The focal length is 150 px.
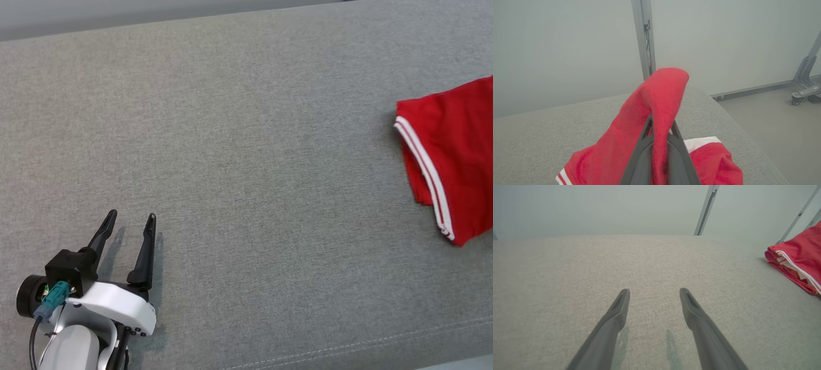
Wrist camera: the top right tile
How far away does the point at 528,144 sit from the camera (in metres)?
0.30

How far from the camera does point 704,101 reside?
363 millimetres

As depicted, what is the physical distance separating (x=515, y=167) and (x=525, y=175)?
0.04 meters

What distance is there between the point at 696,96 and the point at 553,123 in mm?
364

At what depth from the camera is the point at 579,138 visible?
294 millimetres

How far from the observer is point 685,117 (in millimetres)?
316

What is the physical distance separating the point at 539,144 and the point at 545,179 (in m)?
0.10

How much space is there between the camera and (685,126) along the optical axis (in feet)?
0.95

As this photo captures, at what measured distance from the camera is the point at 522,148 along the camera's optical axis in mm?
290

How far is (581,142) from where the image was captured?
0.925 feet

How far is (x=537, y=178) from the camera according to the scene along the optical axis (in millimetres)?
224

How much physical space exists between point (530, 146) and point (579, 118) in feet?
0.35

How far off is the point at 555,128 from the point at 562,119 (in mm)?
30

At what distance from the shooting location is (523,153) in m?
0.28

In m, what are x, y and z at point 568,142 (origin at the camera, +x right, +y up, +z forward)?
(-0.179, -0.101, 0.287)

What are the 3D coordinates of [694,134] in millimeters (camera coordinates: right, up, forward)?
(71, -80, 271)

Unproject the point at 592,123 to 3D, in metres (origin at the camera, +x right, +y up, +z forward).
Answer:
(-0.149, -0.071, 0.332)

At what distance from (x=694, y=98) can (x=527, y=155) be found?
1.261ft
